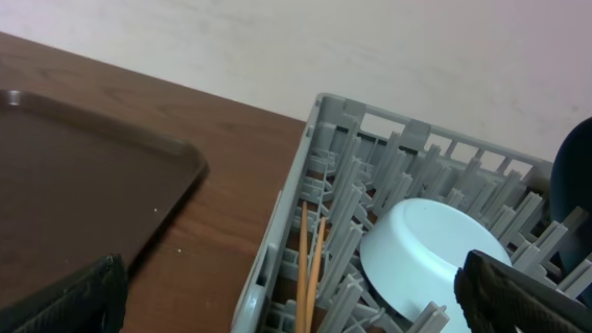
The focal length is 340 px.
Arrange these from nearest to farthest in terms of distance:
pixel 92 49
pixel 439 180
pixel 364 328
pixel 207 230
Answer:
1. pixel 364 328
2. pixel 207 230
3. pixel 439 180
4. pixel 92 49

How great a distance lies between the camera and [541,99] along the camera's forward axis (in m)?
0.54

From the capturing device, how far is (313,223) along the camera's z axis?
1.183 ft

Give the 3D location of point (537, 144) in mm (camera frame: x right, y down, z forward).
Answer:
(406, -37, 575)

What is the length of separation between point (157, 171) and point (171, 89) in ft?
0.82

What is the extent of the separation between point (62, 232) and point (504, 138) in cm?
63.4

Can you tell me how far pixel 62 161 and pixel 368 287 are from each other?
1.103 feet

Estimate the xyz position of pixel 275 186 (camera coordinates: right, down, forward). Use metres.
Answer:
(-0.026, 0.024, 0.422)

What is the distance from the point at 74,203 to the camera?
311 millimetres

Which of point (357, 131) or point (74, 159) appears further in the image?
point (357, 131)

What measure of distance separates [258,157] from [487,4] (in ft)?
1.30

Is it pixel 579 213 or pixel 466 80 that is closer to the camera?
pixel 579 213

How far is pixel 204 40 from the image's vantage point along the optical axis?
56.2 centimetres

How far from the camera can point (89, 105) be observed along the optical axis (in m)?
0.46

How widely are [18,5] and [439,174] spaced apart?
2.473ft

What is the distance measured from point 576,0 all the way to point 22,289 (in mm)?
711

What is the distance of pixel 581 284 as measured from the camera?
30.0cm

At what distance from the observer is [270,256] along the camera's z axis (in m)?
0.19

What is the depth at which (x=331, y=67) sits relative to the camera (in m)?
0.56

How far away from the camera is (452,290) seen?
235 millimetres

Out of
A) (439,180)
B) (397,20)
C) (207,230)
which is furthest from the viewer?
(397,20)

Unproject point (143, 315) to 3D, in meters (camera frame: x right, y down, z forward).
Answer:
(-0.111, 0.108, 0.244)

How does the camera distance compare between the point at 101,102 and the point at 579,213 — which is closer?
the point at 579,213
